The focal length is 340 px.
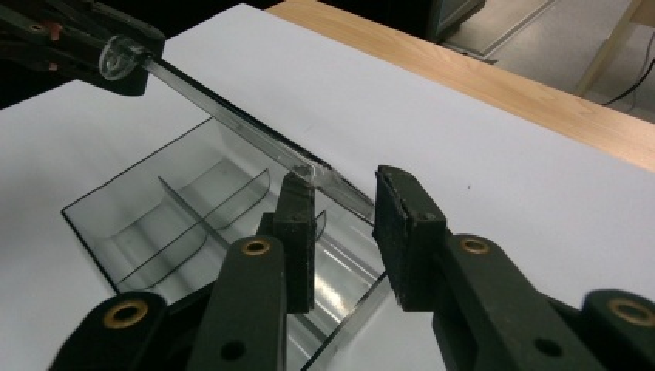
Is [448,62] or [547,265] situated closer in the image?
[547,265]

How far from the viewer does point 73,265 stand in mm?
239

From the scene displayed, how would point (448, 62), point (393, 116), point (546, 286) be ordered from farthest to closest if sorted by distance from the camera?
point (448, 62) → point (393, 116) → point (546, 286)

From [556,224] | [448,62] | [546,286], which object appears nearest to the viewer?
[546,286]

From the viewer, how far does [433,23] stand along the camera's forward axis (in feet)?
4.518

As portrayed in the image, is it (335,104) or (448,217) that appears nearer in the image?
(448,217)

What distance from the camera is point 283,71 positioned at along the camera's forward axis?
1.281ft

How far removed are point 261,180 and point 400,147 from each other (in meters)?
0.125

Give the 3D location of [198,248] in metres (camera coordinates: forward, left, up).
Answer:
(0.238, 0.091, -0.045)

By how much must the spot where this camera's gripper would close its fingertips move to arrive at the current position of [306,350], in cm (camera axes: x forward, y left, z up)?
(8.1, 2.0, -8.8)

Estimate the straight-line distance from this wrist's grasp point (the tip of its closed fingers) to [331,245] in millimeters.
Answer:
128

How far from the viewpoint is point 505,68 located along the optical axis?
1508 mm

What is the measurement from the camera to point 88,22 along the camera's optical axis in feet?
0.639

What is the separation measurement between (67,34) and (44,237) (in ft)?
0.563

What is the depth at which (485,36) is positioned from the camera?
170.1cm

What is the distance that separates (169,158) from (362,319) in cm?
17.9

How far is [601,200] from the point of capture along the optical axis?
0.814ft

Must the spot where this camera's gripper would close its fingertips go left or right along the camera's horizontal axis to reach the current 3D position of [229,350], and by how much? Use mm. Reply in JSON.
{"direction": "left", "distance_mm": 22}

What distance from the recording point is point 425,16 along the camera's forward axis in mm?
1348

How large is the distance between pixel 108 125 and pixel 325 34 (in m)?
0.300

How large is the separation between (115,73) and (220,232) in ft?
0.400

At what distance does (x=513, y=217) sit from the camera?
24.4cm

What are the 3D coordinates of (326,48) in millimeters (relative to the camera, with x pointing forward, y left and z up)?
(420, 0, 171)

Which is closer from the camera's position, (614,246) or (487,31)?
(614,246)

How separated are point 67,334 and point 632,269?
1.177 feet

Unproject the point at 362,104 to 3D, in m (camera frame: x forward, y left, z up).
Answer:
(0.339, -0.036, 0.081)

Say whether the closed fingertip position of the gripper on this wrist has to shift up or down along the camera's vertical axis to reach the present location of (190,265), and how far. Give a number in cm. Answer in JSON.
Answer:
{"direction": "down", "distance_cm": 4.9}
